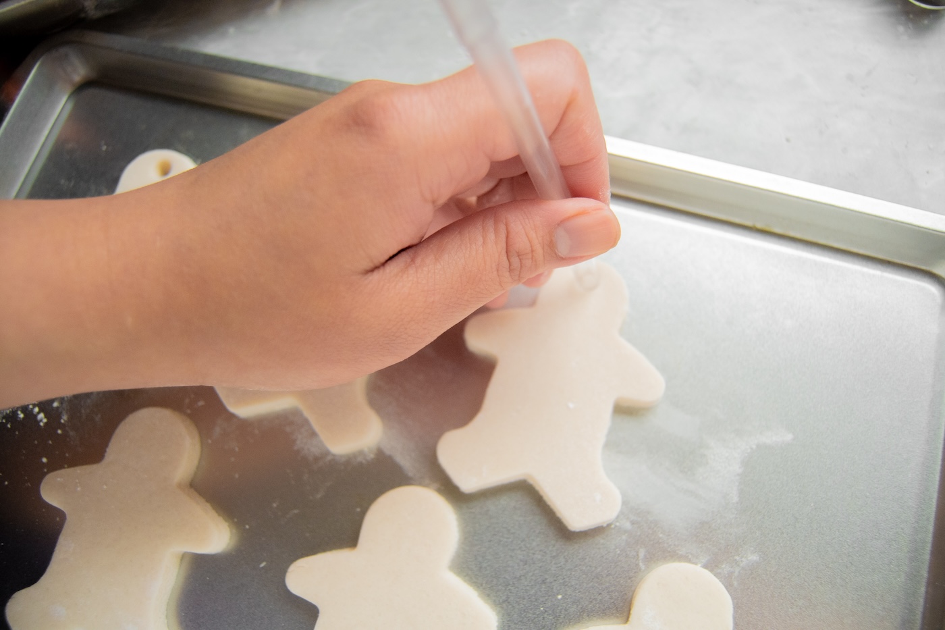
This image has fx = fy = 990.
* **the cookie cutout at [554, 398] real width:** 7 centimeters
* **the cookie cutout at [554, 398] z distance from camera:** 30 centimeters
